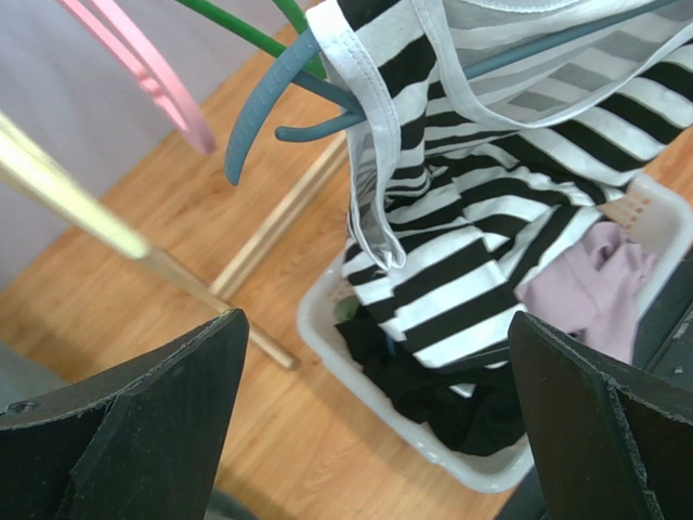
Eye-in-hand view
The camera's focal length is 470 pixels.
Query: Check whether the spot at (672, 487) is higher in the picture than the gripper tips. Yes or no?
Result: No.
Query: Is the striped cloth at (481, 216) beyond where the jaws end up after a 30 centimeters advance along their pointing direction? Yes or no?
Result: no
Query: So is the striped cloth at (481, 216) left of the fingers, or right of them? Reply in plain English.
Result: I'm going with right.
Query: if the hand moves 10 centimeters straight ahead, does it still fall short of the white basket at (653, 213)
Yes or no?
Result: yes
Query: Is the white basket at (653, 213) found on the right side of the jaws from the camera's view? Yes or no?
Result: yes
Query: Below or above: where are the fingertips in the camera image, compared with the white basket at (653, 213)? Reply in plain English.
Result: In the camera image, the fingertips are below the white basket at (653, 213).
